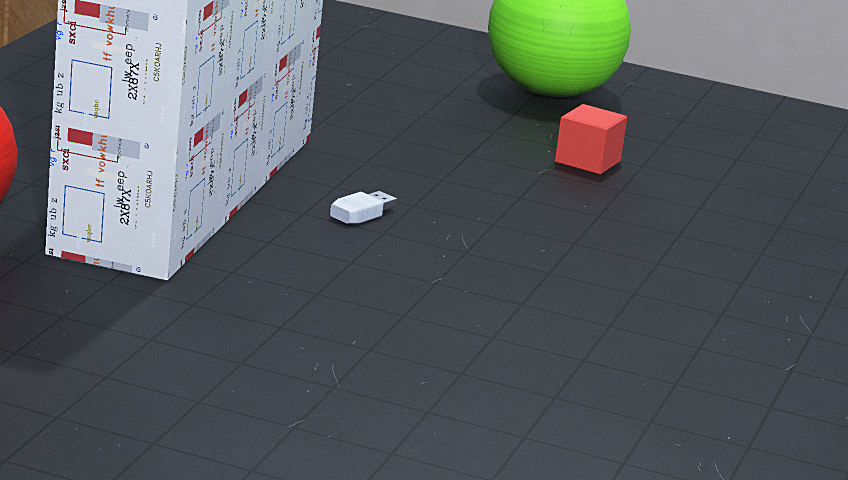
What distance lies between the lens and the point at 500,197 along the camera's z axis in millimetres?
1232

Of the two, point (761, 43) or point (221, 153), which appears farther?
point (761, 43)

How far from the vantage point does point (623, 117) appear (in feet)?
4.22

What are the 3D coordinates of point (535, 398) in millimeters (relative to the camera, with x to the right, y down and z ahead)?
(47, 67, 1022)

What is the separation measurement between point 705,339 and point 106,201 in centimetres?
27.6

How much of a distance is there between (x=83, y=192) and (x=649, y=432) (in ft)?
0.91

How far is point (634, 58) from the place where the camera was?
12.322 ft

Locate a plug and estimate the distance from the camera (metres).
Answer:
(361, 207), 1.177 metres

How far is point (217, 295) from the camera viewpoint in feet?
3.56

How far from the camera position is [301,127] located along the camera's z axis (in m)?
1.26

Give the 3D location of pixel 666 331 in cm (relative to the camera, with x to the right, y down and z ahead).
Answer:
(11.0, 4.1, 110.0)

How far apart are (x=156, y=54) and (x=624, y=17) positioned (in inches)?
15.21

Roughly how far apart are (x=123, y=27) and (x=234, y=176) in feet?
0.42

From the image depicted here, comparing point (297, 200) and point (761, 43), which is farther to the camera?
point (761, 43)

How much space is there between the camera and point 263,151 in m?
1.20

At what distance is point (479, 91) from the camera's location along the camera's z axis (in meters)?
1.38

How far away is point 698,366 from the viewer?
1069mm

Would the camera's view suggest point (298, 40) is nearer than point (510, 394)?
No
